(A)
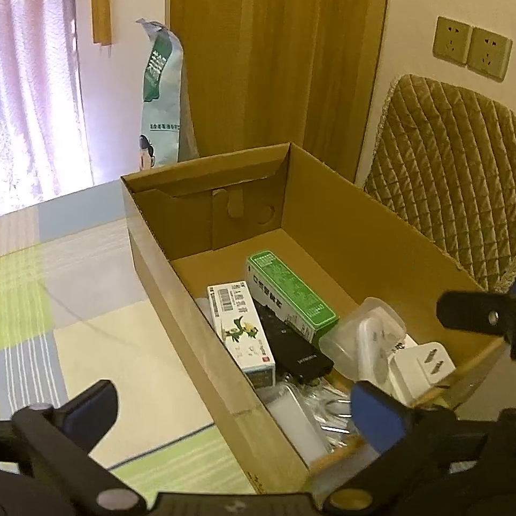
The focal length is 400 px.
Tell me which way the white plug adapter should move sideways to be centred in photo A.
left
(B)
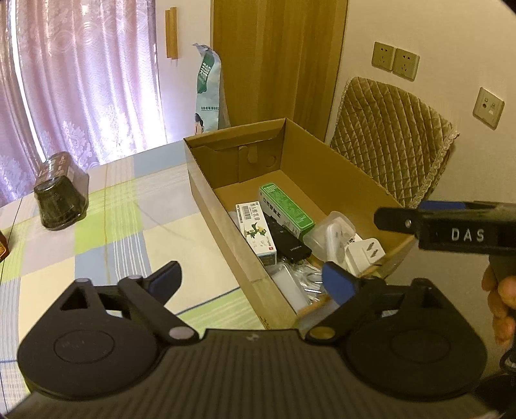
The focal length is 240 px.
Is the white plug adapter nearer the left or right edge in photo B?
right
